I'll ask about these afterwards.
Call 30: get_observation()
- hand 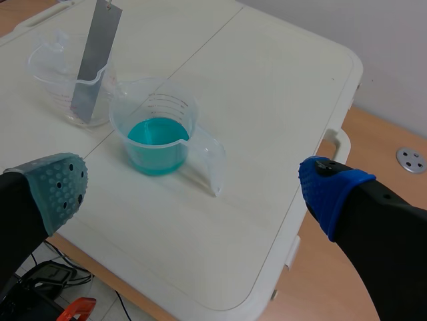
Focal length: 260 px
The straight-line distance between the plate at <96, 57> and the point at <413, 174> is 75 centimetres.
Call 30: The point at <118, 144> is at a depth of 35 centimetres.
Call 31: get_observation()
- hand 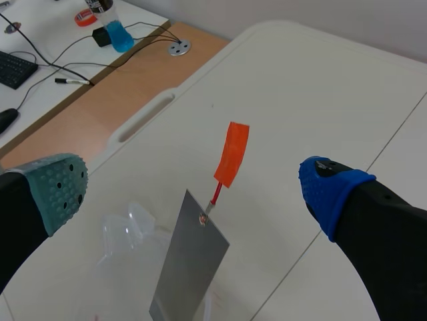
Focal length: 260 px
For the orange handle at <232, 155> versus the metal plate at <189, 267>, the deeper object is the metal plate.
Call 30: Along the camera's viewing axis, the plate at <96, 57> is 32 centimetres out.
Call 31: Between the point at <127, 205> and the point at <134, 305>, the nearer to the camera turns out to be the point at <134, 305>.
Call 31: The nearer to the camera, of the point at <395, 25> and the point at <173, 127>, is the point at <173, 127>.
